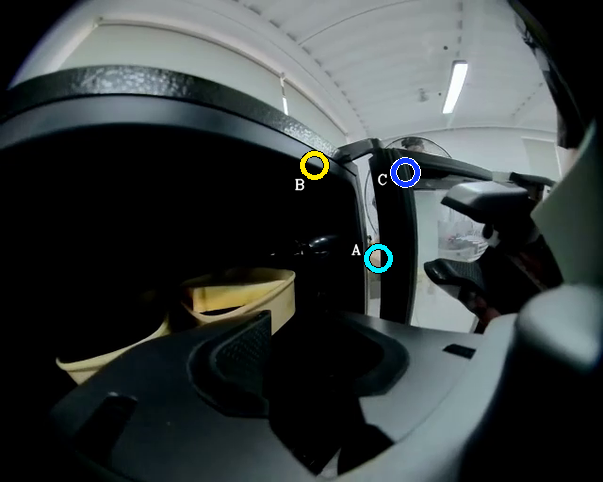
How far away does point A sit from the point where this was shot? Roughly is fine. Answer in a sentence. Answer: Looking through the camera, point A is about 1.57 m away.
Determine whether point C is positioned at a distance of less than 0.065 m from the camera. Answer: No.
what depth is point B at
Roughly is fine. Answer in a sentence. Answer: Point B has a depth from the camera of 0.10 m.
